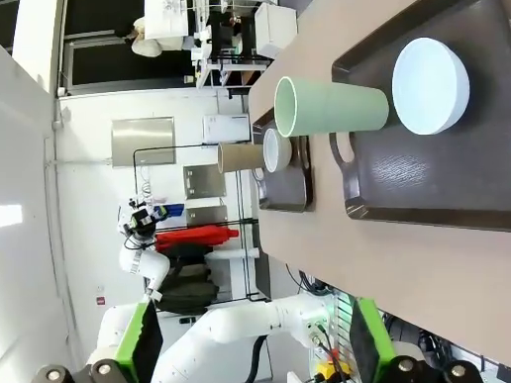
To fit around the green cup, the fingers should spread 7 cm.
